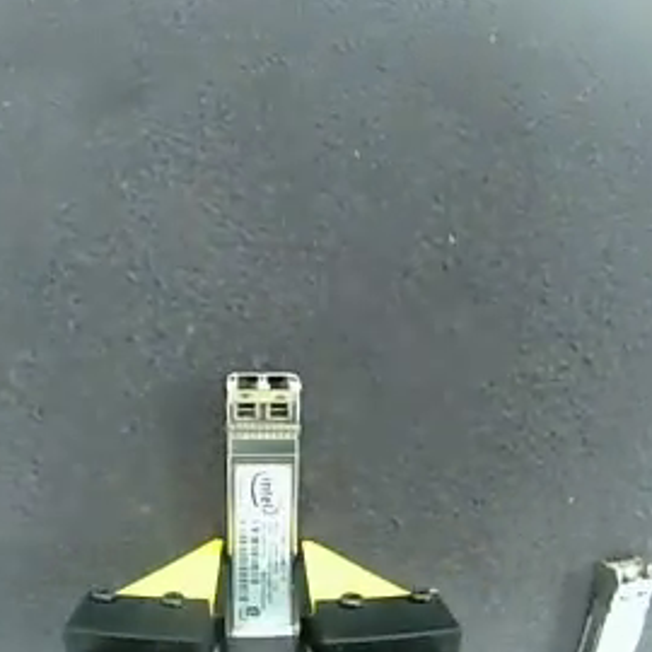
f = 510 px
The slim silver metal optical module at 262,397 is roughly 14 mm across.
